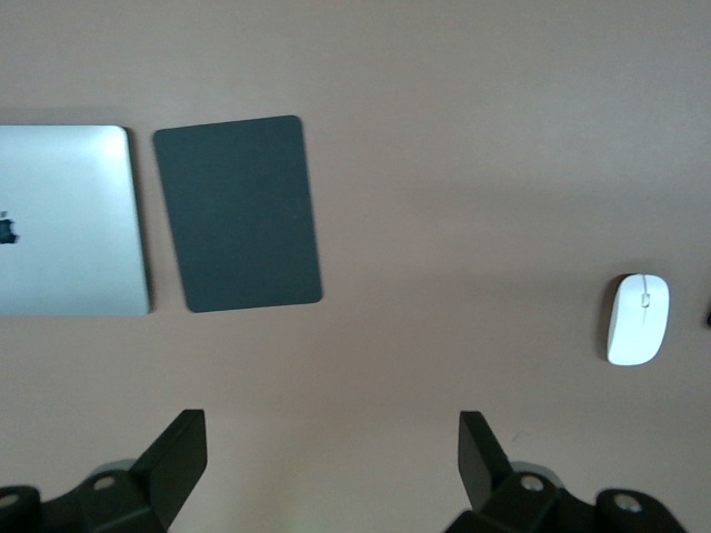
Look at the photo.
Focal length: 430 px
(1) If x increases rightward in the image, is the image x of the silver laptop minus the image x of the mouse negative or positive?
Solution: negative
(2) From the camera's view, to catch the mouse before it topples sideways into the silver laptop, put the support on its right or left side?
Solution: left
